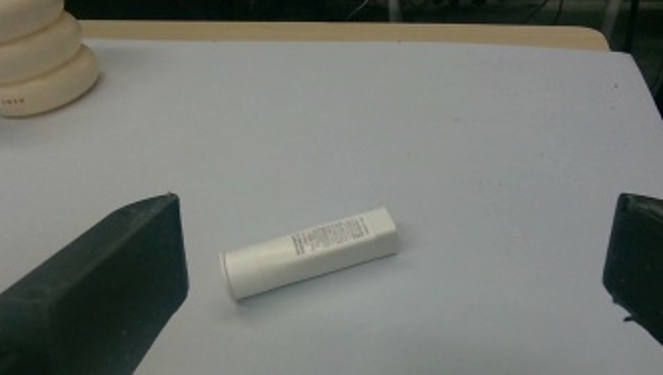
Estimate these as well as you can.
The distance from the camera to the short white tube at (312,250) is 212 millimeters.
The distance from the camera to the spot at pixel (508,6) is 1808 millimeters.
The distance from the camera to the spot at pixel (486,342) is 189 millimeters.
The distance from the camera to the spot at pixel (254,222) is 261 millimeters.
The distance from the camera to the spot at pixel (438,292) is 210 millimeters.
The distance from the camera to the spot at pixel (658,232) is 70 millimeters.
